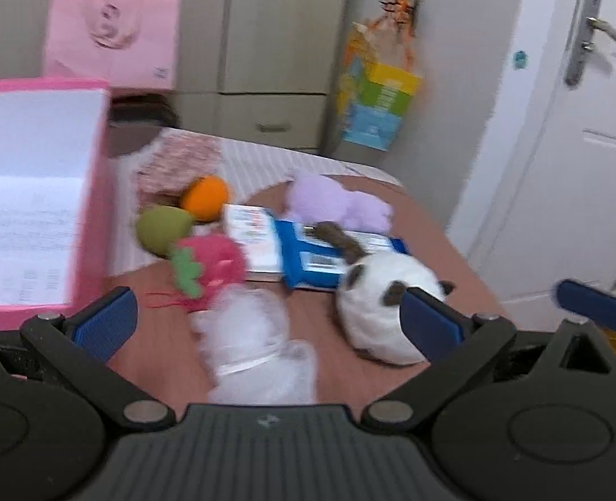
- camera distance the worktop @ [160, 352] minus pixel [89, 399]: 0.192 metres.
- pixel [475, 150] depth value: 0.706 metres.
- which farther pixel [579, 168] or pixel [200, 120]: Pixel [200, 120].
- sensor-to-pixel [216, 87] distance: 1.069 metres.
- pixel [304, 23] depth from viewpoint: 1.045 metres.
